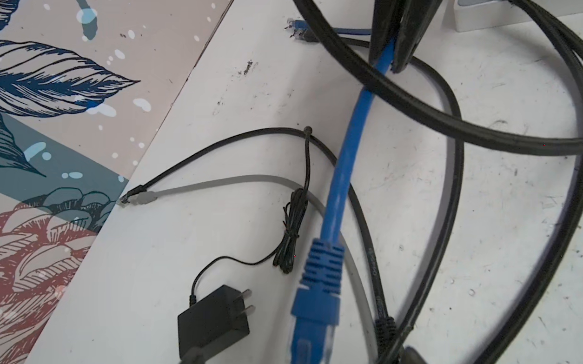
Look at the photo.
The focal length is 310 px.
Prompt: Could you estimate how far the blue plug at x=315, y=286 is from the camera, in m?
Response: 0.090 metres

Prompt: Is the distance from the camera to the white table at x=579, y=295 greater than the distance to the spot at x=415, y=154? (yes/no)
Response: no

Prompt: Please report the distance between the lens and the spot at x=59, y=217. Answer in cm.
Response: 44.7 centimetres

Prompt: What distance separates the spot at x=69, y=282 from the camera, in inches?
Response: 18.0 inches

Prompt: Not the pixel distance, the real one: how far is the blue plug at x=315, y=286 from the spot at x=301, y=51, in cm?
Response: 35.9 centimetres

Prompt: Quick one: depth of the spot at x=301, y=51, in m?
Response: 0.399 metres

